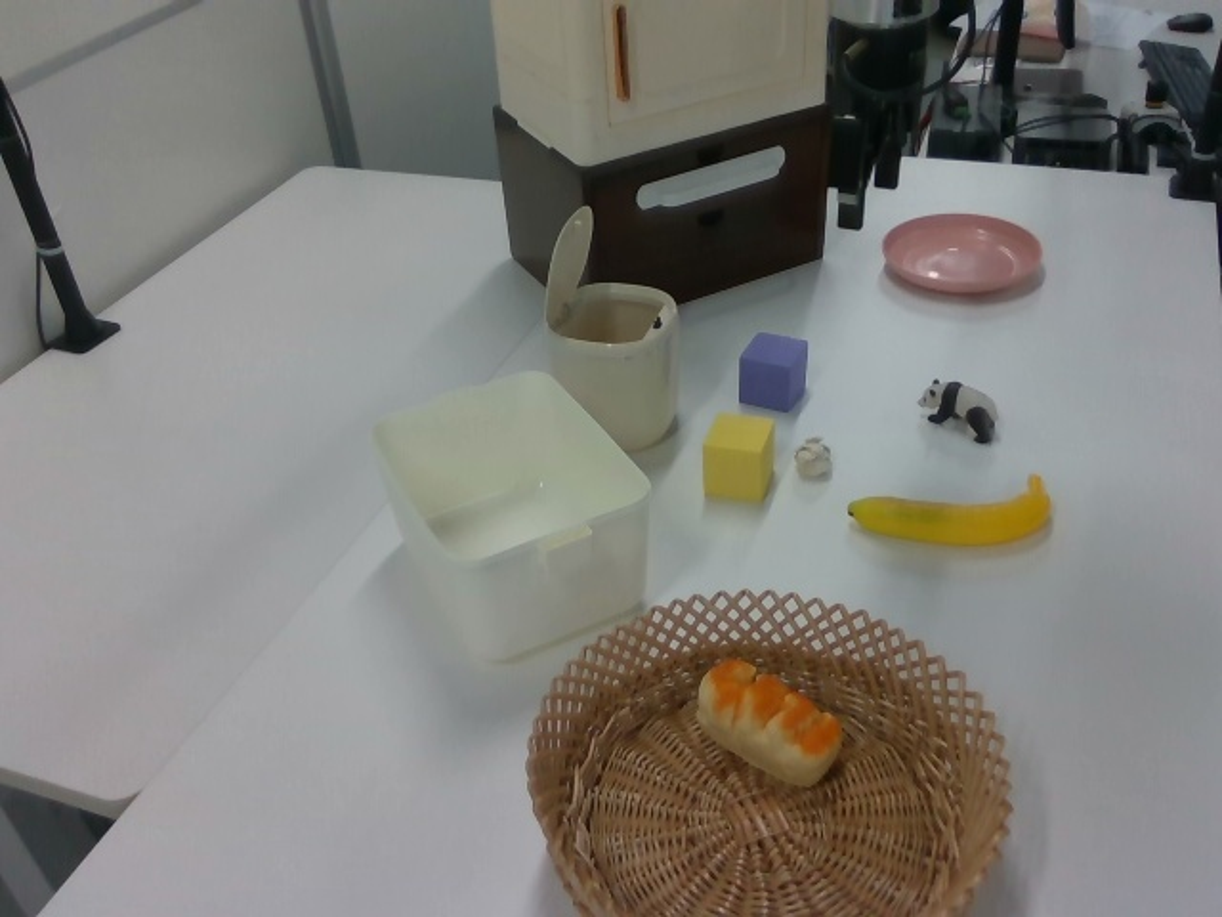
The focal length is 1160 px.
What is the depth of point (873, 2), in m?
0.897
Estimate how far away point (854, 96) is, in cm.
95.2
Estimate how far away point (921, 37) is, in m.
0.931
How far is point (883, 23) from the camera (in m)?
0.904
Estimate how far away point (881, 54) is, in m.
0.925
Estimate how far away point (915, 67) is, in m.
0.940
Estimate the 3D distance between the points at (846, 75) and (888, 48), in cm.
4.0
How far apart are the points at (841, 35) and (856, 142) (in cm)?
8.6
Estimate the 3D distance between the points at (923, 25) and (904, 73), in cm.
4.2
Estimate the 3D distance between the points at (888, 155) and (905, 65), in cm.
12.7
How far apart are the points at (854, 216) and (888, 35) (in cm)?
14.7
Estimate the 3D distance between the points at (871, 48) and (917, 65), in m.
0.045
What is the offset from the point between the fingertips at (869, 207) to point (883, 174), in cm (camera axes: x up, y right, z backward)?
3.5, 1.8, -2.4
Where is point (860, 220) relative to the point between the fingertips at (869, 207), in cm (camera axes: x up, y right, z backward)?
-2.1, -1.8, 4.3
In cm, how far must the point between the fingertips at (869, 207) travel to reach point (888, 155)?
5.4
